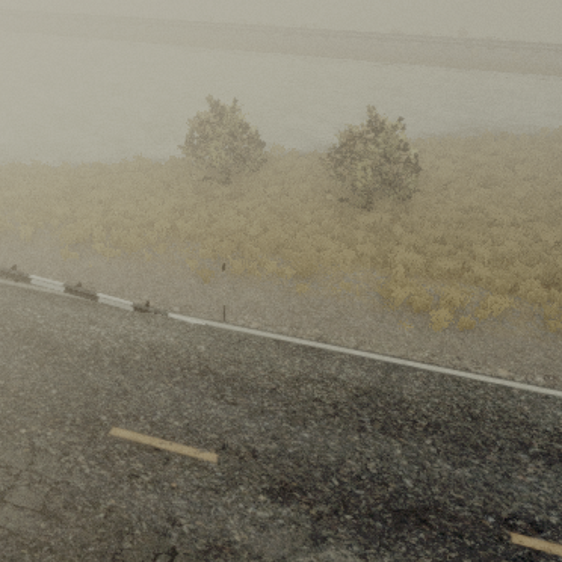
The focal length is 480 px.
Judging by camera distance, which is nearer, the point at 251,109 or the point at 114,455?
the point at 114,455

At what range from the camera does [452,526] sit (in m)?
8.66

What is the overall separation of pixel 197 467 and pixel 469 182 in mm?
14885

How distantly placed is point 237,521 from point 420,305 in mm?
7551

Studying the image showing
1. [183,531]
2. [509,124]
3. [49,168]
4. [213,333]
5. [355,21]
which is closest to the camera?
[183,531]

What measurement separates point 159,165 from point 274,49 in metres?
20.9

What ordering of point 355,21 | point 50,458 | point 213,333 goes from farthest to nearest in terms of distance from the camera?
point 355,21 > point 213,333 > point 50,458

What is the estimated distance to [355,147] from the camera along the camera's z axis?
51.3ft

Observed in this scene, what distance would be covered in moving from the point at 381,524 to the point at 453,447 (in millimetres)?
2304

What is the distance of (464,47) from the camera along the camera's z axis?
34.4m

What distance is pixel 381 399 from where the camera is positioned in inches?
422

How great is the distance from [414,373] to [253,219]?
7.83 metres

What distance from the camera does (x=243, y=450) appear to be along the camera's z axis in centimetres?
941

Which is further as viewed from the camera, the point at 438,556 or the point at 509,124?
the point at 509,124

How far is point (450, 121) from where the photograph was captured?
25.4 meters

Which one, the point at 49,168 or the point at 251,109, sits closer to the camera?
the point at 49,168

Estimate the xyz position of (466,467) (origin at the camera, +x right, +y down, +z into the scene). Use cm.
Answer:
(341, 349, 957)

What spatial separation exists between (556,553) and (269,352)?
6.29 metres

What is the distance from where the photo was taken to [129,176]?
18615 millimetres

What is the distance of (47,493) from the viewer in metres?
8.42

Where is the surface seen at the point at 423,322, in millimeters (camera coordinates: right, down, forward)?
(3626, 1053, 13054)

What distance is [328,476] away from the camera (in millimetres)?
9158
